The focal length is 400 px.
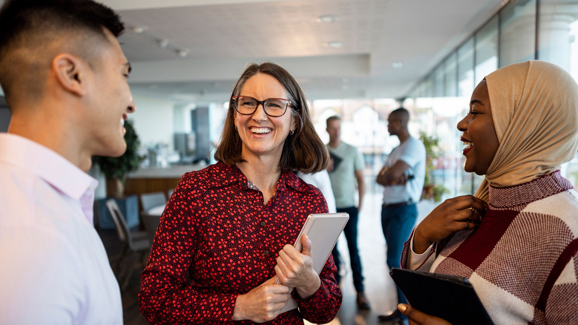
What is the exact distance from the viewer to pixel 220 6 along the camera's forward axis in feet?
13.0

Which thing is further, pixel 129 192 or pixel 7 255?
pixel 129 192

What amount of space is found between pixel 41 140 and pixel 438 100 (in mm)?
7419

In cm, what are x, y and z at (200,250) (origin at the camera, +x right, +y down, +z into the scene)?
(-29, 29, 133)

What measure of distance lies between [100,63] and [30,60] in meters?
0.11

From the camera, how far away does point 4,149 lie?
2.06 feet

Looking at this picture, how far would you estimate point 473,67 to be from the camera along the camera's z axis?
5137 mm

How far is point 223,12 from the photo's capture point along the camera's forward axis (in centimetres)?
418

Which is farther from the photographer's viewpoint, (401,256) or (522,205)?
(401,256)

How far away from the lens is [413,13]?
414 centimetres

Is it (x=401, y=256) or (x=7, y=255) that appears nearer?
(x=7, y=255)

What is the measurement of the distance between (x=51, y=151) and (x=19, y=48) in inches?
7.4

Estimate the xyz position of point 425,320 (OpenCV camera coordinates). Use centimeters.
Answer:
(38, 43, 110)

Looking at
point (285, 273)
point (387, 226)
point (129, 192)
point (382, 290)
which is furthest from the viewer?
point (129, 192)

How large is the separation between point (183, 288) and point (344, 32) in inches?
176

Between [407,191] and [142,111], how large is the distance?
10.3m

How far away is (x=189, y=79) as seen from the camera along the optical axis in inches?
325

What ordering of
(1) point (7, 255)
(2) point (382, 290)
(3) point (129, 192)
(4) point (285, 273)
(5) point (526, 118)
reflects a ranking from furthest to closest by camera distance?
(3) point (129, 192) → (2) point (382, 290) → (4) point (285, 273) → (5) point (526, 118) → (1) point (7, 255)

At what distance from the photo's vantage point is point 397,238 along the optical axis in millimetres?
3592

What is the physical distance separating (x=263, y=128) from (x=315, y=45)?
4716 mm

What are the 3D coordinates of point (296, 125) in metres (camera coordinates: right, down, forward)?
(0.03, -0.15, 1.62)

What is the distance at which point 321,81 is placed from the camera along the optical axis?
961 centimetres

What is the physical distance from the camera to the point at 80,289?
625mm
